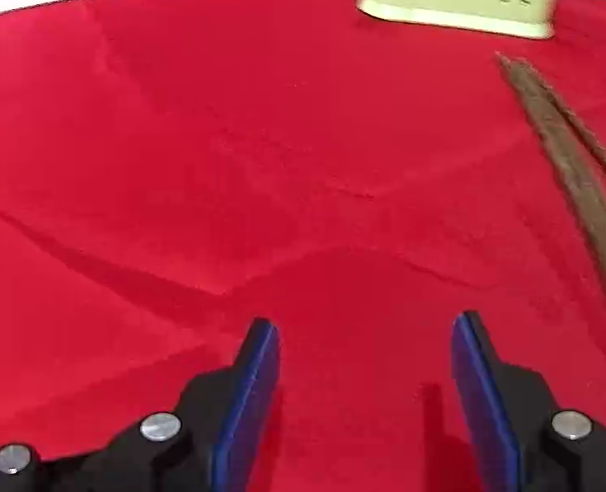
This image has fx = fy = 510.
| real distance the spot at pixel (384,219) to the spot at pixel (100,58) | 226 mm |
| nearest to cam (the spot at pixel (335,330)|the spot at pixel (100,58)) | the spot at pixel (335,330) |
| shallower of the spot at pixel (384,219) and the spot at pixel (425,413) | the spot at pixel (425,413) |
